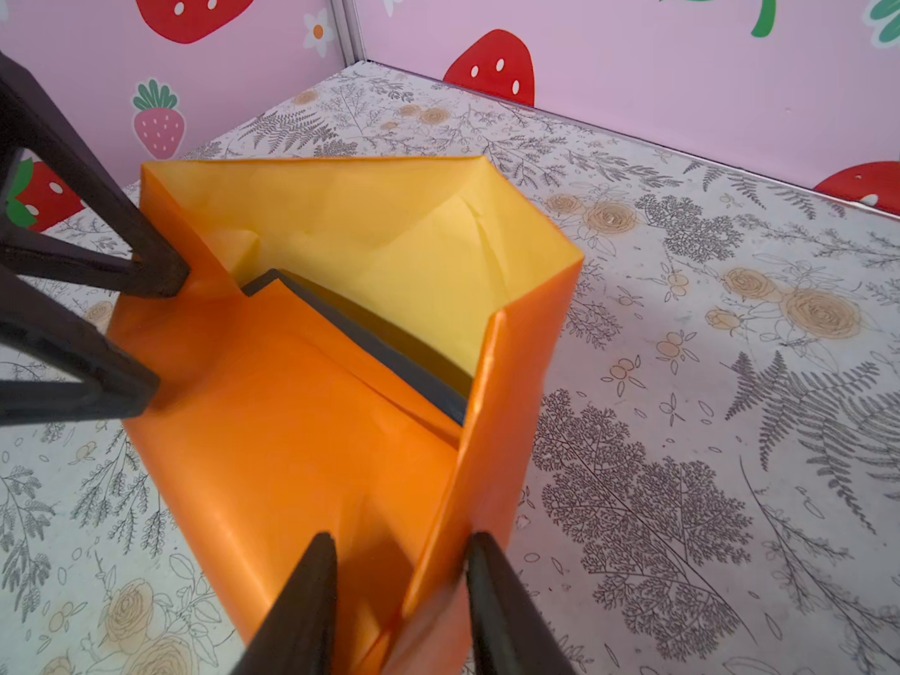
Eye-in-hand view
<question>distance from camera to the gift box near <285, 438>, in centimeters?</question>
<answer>12.0 centimeters</answer>
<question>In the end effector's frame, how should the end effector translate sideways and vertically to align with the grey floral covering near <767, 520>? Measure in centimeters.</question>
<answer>Right by 17.9 centimeters, then down by 9.0 centimeters</answer>
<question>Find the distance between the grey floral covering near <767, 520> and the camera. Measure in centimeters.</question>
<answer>21.1 centimeters</answer>
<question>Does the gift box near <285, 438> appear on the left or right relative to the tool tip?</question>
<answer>Left</answer>
